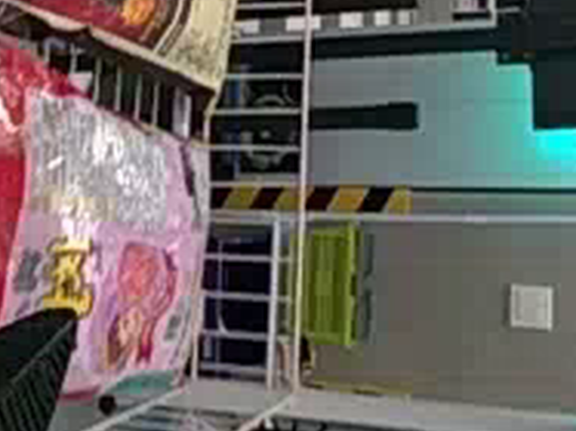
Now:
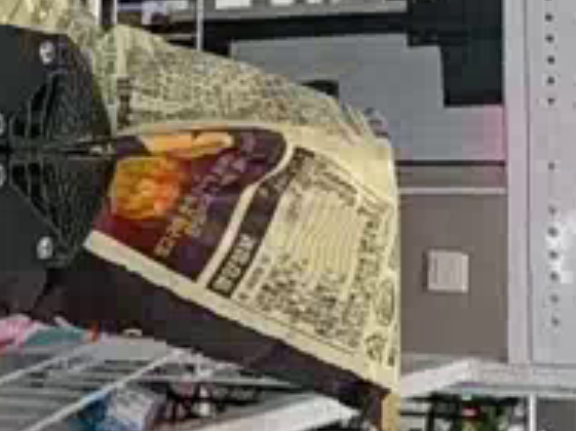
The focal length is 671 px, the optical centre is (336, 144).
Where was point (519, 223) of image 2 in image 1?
out of view
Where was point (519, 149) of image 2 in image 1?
out of view
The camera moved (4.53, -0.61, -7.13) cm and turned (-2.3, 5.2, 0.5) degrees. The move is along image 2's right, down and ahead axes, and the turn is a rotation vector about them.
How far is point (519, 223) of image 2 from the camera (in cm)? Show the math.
In image 1: out of view, so can't triangulate
Depth ≈ 48.2 cm
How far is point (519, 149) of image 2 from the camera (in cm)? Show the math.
In image 1: out of view, so can't triangulate
Depth ≈ 48.8 cm
